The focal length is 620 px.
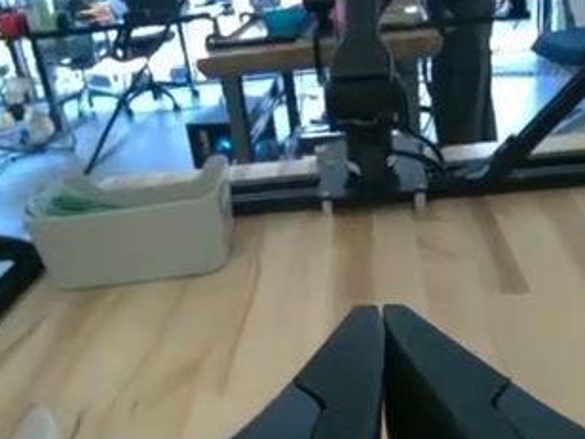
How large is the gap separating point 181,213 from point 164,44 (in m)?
3.59

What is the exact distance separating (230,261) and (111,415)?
0.23 metres

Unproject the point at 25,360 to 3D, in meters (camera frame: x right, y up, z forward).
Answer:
(-0.226, -0.120, 0.533)

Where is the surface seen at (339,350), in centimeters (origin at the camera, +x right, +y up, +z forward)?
(0.7, -1.8, 8.4)

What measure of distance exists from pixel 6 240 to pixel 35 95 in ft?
11.99

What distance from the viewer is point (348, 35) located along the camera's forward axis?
643 millimetres

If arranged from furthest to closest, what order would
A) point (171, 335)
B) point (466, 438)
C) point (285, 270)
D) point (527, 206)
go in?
point (527, 206) → point (285, 270) → point (171, 335) → point (466, 438)

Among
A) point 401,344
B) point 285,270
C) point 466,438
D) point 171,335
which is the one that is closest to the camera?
point 466,438

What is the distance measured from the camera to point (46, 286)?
65.7 cm

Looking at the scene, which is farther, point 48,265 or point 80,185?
point 80,185

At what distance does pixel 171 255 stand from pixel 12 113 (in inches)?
147.92

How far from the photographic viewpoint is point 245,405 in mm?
437

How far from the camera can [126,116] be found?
4307 mm

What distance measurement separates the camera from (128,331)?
1.808 feet

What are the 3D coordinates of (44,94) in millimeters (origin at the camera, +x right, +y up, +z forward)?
(-1538, 779, 3931)

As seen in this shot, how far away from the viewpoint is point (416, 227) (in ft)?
2.16

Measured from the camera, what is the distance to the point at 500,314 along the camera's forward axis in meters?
0.49

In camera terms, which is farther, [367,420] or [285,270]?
[285,270]

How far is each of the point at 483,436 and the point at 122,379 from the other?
464 millimetres

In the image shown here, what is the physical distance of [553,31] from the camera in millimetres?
3034

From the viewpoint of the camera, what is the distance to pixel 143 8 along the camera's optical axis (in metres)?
3.63

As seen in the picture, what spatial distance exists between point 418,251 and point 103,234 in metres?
0.31

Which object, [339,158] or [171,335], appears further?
[339,158]
